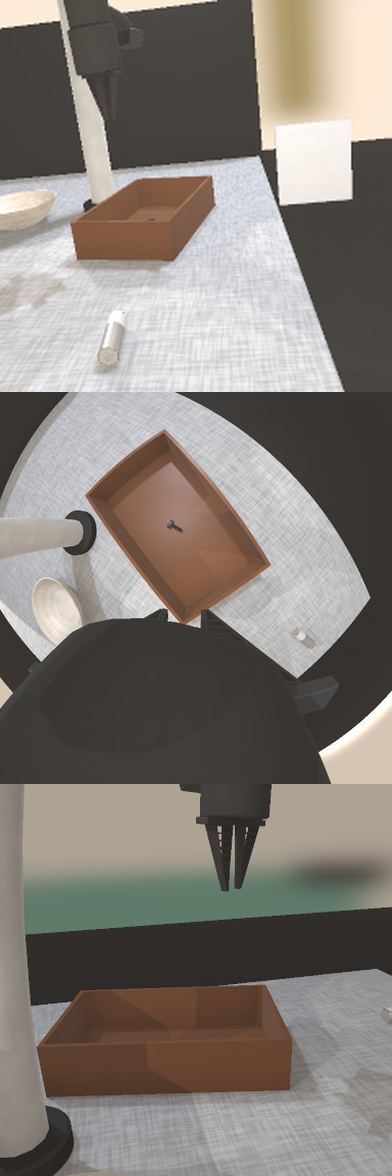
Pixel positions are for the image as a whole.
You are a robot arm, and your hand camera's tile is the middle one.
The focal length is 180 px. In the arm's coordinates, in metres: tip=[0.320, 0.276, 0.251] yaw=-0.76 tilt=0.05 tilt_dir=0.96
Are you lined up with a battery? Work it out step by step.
Battery: at (304, 638)
Where the gripper would land: (196, 565)
Error right in the picture ≈ 0.230 m
Error up in the picture ≈ -0.143 m
Picture right, in the arm's axes = (cos(yaw), sin(yaw)) = (cos(-0.76), sin(-0.76)) = (0.725, -0.689)
Picture up, in the arm's axes = (-sin(yaw), cos(yaw)) = (0.689, 0.725)
Move = error right × picture right + error up × picture up = 0.230 × (0.725, -0.689) + (-0.143) × (0.689, 0.725) = (0.068, -0.262) m
Goal = tip + move = (0.320, 0.276) + (0.068, -0.262) = (0.388, 0.014) m
Distance to move = √(0.068² + (-0.262)²) = 0.271 m
Lined up (within 0.02 m)? 0.271 ≥ 0.02, so no
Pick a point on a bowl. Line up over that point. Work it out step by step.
Bowl: at (55, 609)
Where the gripper would land: (196, 565)
Error right in the picture ≈ -0.347 m
Error up in the picture ≈ -0.098 m
Picture right, in the arm's axes = (cos(yaw), sin(yaw)) = (cos(-0.76), sin(-0.76)) = (0.725, -0.689)
Picture up, in the arm's axes = (-sin(yaw), cos(yaw)) = (0.689, 0.725)
Move = error right × picture right + error up × picture up = -0.347 × (0.725, -0.689) + (-0.098) × (0.689, 0.725) = (-0.319, 0.168) m
Goal = tip + move = (0.320, 0.276) + (-0.319, 0.168) = (0.001, 0.444) m
Distance to move = √((-0.319)² + 0.168²) = 0.361 m
Lined up already (within 0.02 m)? 0.361 ≥ 0.02, so no
